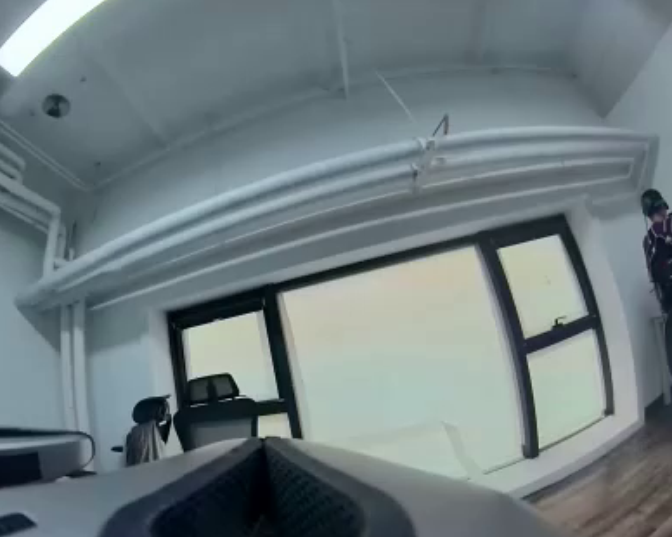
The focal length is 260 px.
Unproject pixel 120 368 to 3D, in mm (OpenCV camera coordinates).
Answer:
(-1713, 783, 1525)

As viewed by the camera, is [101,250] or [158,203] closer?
[101,250]

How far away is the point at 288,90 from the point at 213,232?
1539mm

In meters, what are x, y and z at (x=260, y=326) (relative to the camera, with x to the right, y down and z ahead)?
(-0.579, 0.451, 1.940)

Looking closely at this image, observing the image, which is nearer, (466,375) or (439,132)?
(439,132)

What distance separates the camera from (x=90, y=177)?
1.969 m

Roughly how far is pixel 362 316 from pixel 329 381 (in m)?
0.547

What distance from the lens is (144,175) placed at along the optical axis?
198.8 centimetres

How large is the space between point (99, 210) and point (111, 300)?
0.985 metres

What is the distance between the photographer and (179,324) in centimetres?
191.5

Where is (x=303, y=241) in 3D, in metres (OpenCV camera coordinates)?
(-0.217, -0.189, 1.824)

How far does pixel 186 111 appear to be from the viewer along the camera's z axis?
6.312 feet

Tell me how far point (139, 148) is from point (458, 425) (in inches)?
143.14

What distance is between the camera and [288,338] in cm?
188.8

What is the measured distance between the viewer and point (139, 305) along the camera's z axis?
1706 mm

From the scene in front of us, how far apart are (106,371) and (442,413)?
8.911ft

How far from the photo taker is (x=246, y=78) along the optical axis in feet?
6.215

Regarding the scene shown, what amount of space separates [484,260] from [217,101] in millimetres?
2538

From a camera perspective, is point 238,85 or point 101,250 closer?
point 101,250

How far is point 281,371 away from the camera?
1.769 meters

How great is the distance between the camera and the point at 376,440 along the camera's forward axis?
1.669 meters
